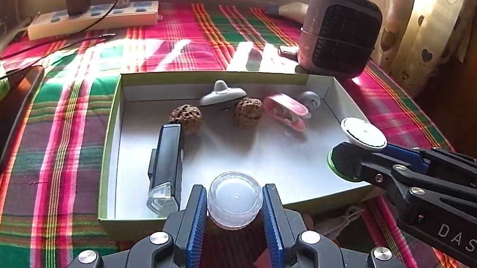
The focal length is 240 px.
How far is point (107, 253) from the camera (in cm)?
13.2
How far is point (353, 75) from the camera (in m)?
0.335
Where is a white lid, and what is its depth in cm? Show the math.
Pixel: (234, 204)
Edge pixels: (235, 171), (235, 230)
Apparent size = 230 − 171 = 59 px
True size ≈ 3.0 cm
Depth = focal length × true size / apparent size = 240 × 3.0 / 59 = 12.2 cm
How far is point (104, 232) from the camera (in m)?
0.140
